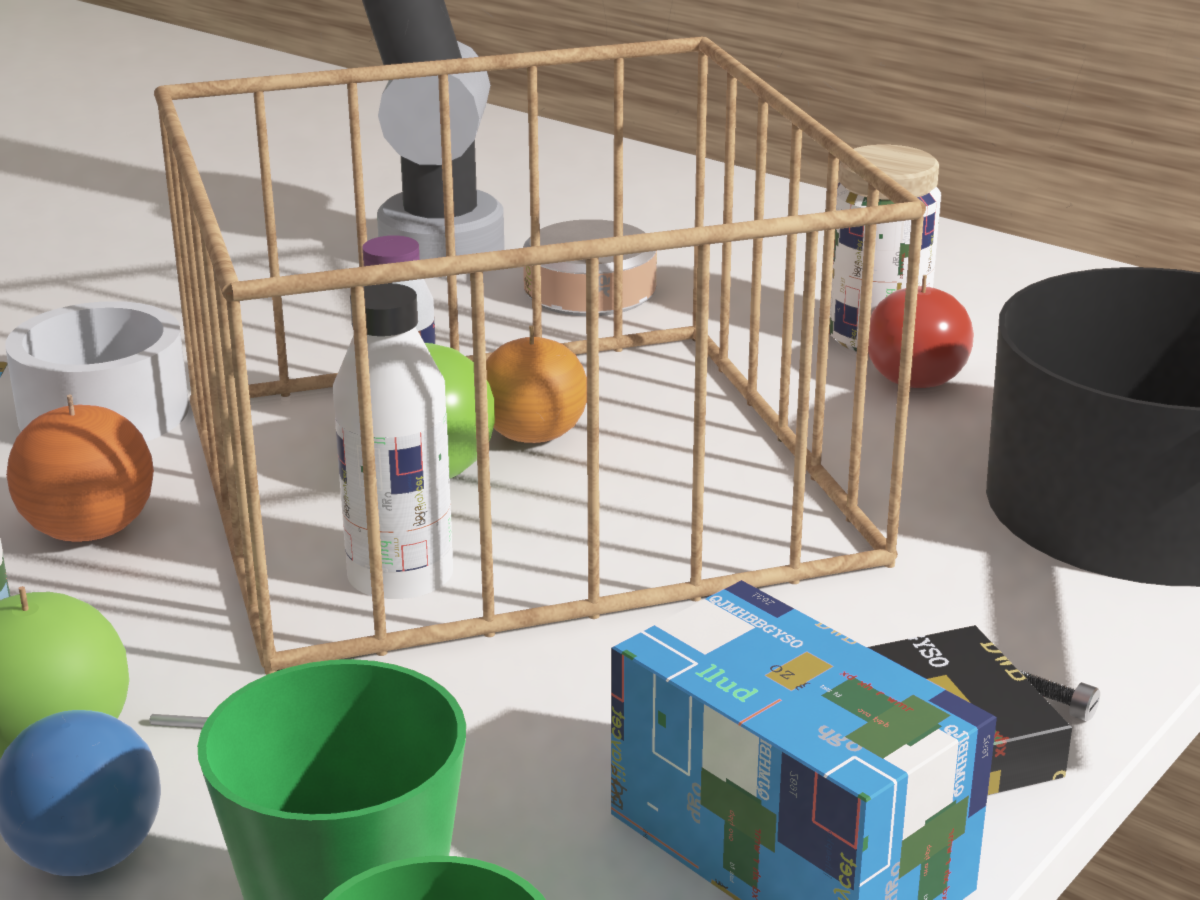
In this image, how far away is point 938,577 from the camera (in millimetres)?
912

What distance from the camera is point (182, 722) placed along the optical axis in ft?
2.640

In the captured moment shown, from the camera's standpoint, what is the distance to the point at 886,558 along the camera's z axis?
915 millimetres

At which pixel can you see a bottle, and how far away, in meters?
(397,450), 0.859 meters

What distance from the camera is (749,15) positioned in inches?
54.10

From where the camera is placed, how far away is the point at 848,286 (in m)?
1.117

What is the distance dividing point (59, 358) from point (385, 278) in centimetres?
38.2

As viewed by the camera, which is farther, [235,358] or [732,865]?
[235,358]

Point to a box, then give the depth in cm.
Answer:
(795, 758), 65.5 cm

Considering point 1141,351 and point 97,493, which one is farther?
point 1141,351

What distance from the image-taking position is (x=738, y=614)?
73.5cm

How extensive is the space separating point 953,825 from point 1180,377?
16.80 inches

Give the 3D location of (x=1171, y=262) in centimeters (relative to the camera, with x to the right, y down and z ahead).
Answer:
(37.3, -12.2, 123.9)

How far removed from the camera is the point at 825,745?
66.1 cm

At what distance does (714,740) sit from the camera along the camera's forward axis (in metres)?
0.687

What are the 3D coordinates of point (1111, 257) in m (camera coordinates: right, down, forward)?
(0.341, -0.128, 1.265)

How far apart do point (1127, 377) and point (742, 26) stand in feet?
1.568

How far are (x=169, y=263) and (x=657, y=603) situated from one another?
0.529 meters

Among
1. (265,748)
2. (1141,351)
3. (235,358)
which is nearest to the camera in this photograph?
(265,748)
